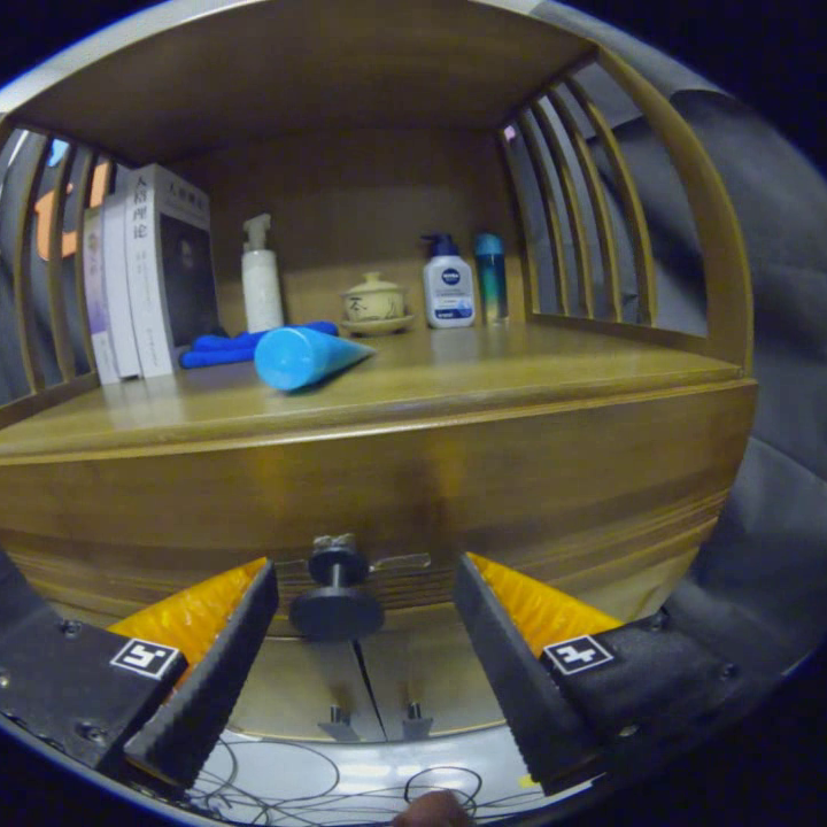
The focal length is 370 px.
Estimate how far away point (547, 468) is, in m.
0.140
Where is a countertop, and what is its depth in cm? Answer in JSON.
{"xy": [541, 386], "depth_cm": 13.6}
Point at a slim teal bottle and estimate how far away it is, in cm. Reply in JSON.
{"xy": [491, 276], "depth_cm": 41.7}
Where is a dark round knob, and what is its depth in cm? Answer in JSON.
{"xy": [337, 599], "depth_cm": 10.6}
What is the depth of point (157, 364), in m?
0.311
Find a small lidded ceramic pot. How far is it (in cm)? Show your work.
Location: (375, 300)
Opposite edges: (342, 304), (408, 304)
Apparent span = 408 − 342 = 66 px
Real span ≈ 7.1 cm
Distance from the camera = focal length × real span ÷ apparent span = 370 × 7.1 ÷ 66 = 39.8 cm
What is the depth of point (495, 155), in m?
0.358
